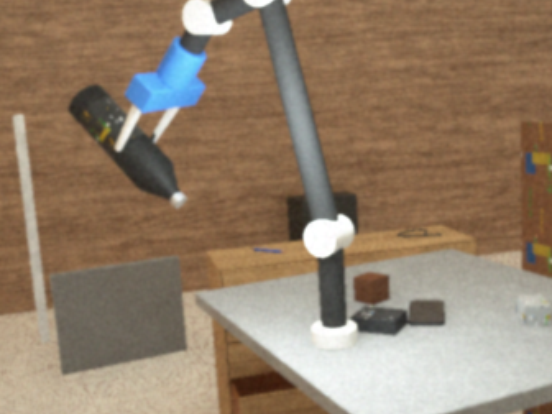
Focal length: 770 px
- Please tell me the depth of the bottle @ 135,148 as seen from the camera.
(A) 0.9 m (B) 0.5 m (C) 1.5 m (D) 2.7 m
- C
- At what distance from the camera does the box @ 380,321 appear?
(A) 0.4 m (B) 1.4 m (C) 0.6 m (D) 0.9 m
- B
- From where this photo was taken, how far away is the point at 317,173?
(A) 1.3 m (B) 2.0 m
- A
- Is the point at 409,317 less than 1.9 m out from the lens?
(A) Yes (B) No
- A
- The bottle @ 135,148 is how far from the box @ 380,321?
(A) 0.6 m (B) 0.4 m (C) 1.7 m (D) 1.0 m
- A
